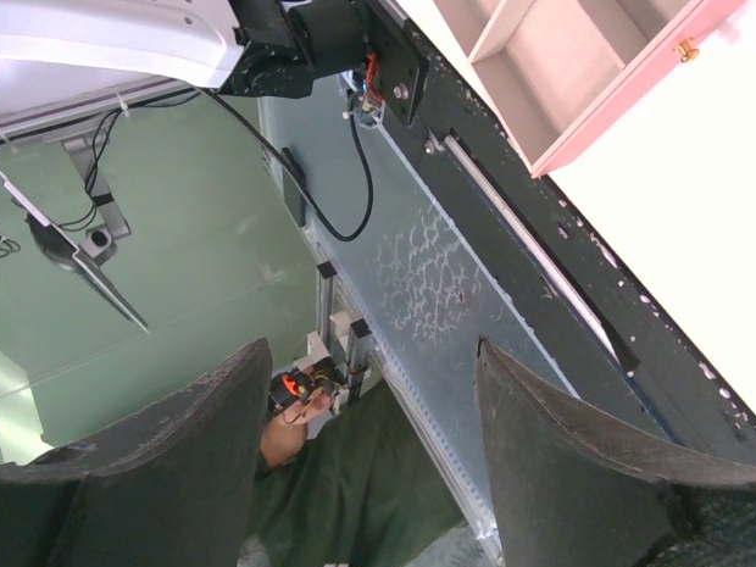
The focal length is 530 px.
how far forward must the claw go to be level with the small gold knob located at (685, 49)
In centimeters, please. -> 14.0 cm
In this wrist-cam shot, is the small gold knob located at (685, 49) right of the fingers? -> yes
